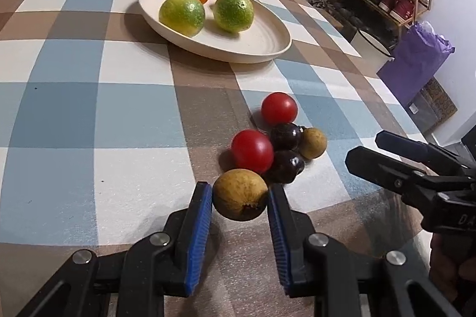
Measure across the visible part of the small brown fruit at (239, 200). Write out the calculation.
True span ≈ 2.6 cm
Edge pixels: (238, 220), (241, 169)
Span in the image = sqrt((241 - 238)^2 + (220 - 169)^2) = 51 px
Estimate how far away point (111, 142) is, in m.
0.160
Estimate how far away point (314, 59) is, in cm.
36.8
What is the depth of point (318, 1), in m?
1.939
